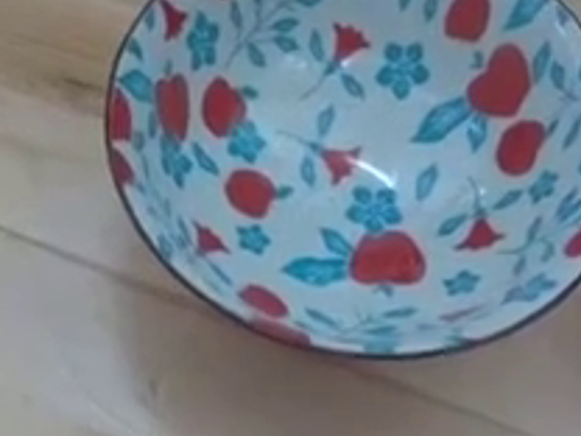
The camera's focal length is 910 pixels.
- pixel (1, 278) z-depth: 245 millimeters
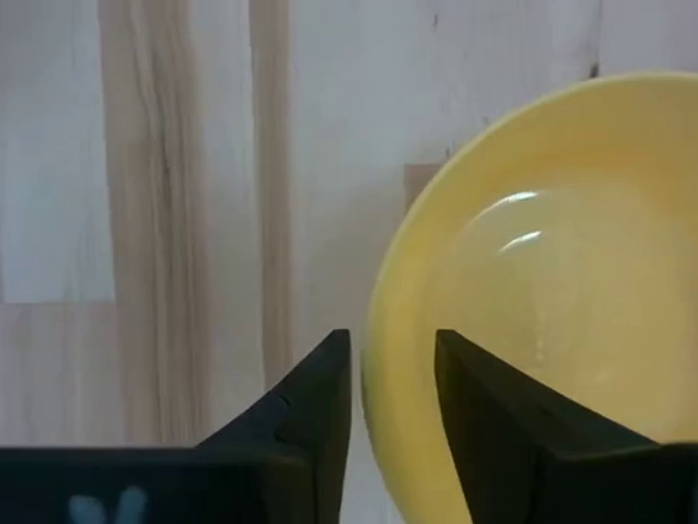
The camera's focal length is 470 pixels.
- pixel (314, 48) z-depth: 135 millimeters
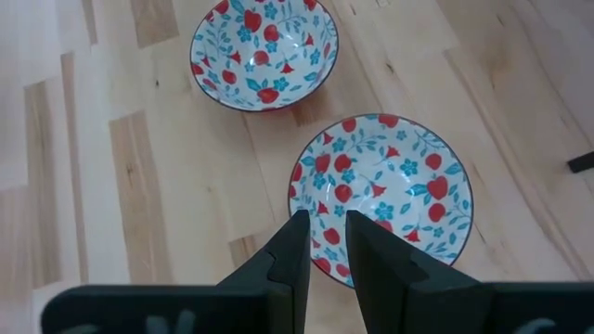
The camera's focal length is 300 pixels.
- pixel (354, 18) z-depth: 305 millimeters
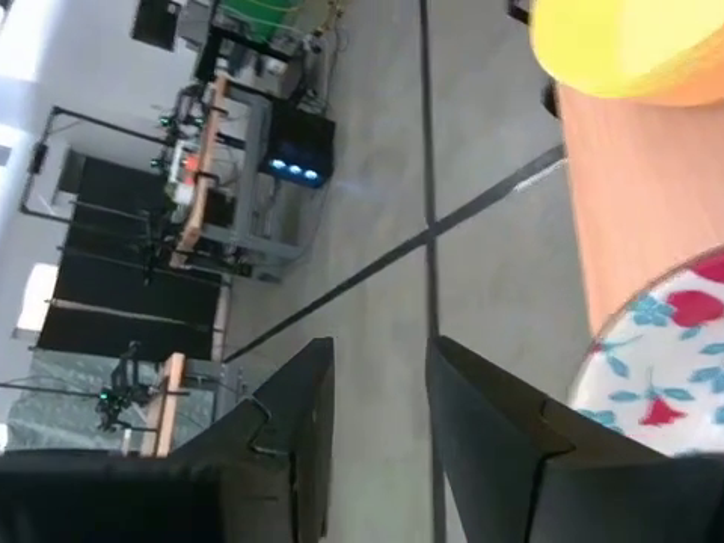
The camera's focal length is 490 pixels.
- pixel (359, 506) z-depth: 2181 millimeters
